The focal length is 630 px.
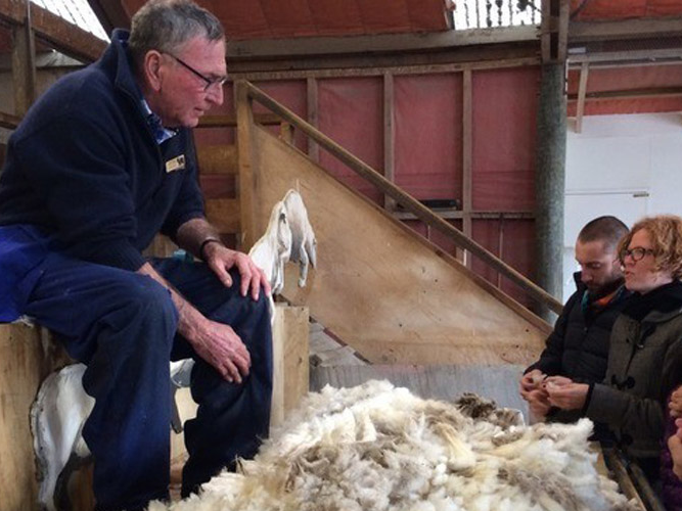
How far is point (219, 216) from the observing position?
13.9 ft

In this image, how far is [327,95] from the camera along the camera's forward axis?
5645 mm

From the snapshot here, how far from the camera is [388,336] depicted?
394 cm

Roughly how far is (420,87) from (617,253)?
144 inches

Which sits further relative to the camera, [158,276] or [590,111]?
[590,111]

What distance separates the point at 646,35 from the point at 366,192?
2.58 metres

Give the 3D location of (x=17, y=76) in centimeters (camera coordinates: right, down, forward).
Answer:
(-221, -123, 449)

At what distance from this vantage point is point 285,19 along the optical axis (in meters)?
5.35

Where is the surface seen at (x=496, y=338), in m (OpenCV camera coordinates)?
(0.94, 0.51, 3.75)

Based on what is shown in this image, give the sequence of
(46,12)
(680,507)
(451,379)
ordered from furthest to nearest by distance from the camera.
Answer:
(46,12)
(451,379)
(680,507)

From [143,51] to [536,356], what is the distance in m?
2.84

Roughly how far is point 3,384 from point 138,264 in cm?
38

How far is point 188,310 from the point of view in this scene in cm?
160

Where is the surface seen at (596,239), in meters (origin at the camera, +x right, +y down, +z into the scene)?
(0.89, -0.06, 2.13)

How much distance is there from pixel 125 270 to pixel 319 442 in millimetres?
607

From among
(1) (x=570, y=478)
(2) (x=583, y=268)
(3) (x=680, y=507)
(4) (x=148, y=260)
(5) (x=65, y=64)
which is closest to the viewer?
(1) (x=570, y=478)

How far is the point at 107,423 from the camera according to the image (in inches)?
53.9

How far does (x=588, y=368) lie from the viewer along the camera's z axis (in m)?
1.99

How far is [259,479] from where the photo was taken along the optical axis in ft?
4.11

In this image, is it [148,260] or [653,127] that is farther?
[653,127]

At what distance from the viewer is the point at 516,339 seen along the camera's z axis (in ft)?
12.2

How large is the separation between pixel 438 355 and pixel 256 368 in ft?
7.54

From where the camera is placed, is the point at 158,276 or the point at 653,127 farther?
the point at 653,127
